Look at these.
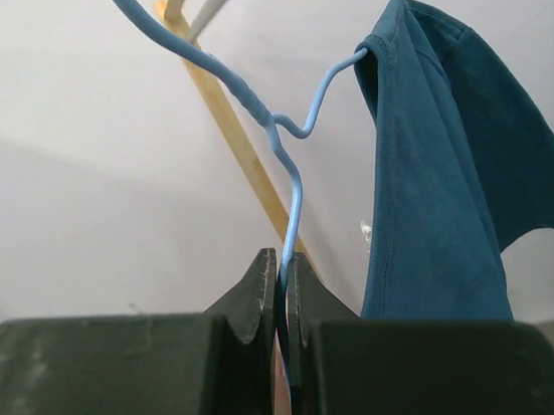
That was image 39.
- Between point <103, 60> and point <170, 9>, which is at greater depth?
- point <103, 60>
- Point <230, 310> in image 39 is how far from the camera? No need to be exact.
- 3 inches
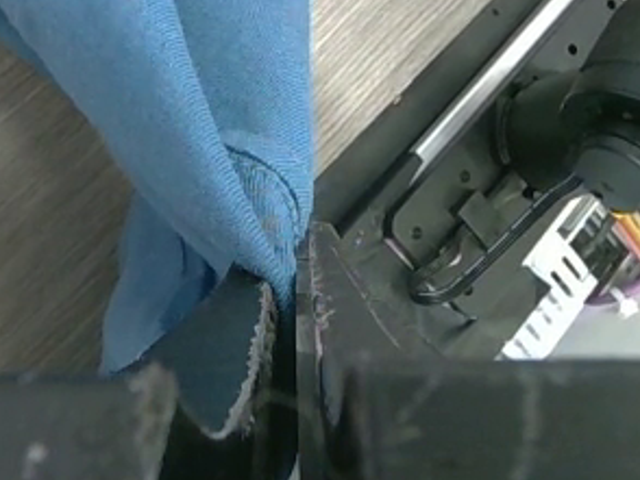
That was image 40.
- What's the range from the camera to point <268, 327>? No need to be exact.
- 4 inches
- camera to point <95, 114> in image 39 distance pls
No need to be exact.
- 22 inches
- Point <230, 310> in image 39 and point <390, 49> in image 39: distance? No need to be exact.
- 7 inches
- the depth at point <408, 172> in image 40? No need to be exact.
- 17 inches
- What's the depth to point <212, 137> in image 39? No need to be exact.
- 21 inches
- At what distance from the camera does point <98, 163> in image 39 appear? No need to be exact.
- 23 inches
